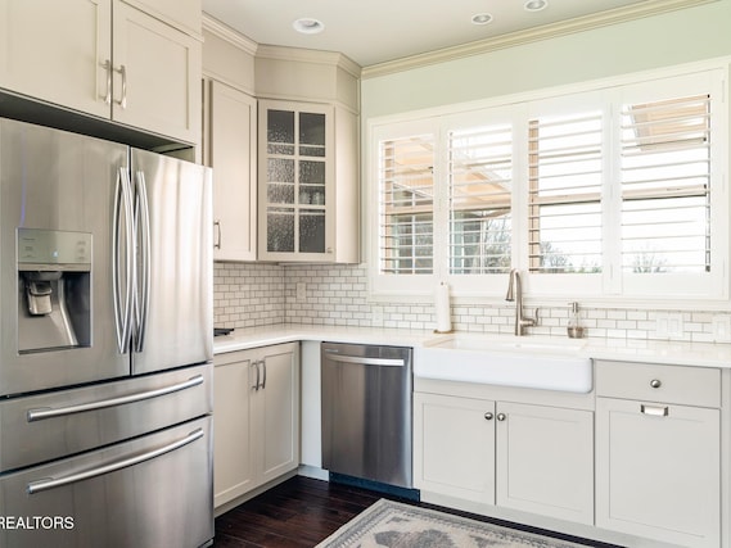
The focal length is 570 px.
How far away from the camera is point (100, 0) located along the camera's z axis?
2119 millimetres

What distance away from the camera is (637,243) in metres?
3.00

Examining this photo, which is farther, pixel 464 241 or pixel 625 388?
pixel 464 241

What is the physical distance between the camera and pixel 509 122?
11.0ft

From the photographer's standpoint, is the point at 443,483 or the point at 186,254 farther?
the point at 443,483

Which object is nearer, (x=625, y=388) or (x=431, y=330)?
(x=625, y=388)

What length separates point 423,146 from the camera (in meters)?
3.64

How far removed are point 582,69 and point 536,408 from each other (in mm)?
1893

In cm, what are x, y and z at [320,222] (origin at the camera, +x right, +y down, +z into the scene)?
(-29, -33, 362)

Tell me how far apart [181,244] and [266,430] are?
1275mm

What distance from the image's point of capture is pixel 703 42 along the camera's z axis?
2.87 metres

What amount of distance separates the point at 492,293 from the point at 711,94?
1522 mm

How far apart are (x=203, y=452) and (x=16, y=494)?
80cm

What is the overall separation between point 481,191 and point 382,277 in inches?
34.2

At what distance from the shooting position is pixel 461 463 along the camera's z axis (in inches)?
114

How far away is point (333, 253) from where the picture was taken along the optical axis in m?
3.62

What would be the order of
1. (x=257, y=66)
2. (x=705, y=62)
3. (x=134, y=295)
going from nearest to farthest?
(x=134, y=295) < (x=705, y=62) < (x=257, y=66)

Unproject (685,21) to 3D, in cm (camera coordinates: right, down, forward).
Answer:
(165, -131, 291)

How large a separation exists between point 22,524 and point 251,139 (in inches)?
91.2

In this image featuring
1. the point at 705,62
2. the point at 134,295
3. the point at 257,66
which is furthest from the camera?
the point at 257,66

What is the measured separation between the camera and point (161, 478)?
2278 mm

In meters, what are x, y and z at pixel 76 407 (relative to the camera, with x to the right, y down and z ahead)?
(-1.00, 0.46, 1.96)

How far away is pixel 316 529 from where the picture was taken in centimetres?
275
